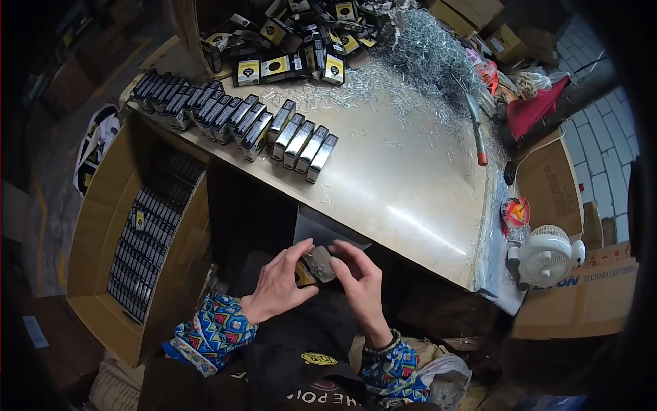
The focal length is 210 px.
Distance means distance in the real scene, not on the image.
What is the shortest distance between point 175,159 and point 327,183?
480mm

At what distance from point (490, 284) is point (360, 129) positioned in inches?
20.62

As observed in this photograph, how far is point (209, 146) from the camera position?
1.088ft

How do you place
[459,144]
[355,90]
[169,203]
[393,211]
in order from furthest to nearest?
1. [169,203]
2. [459,144]
3. [355,90]
4. [393,211]

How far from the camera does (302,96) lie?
0.392 m

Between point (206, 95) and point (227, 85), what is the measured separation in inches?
3.79

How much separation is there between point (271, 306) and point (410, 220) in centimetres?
30.1

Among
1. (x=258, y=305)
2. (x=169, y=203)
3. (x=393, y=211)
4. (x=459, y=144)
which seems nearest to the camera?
(x=258, y=305)

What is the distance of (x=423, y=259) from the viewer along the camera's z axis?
384 millimetres

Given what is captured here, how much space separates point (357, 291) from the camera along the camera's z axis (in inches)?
11.05

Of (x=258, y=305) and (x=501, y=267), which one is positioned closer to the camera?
(x=258, y=305)

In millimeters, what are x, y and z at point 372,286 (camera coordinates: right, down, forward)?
(69, 113, 289)

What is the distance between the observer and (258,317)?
0.963 feet

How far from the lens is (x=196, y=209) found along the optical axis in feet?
1.274

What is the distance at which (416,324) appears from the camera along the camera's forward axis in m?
0.794

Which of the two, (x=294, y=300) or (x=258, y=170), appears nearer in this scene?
(x=294, y=300)

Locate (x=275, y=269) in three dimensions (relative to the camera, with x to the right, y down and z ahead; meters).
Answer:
(-0.076, 0.092, 0.306)

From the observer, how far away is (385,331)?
0.287 meters

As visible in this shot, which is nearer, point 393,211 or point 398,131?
point 393,211

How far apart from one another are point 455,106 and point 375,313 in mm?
627

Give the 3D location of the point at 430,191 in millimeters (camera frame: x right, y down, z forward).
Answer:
(231, -38, 420)

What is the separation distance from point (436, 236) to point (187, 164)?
67.6 cm

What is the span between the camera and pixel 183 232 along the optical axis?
357 millimetres
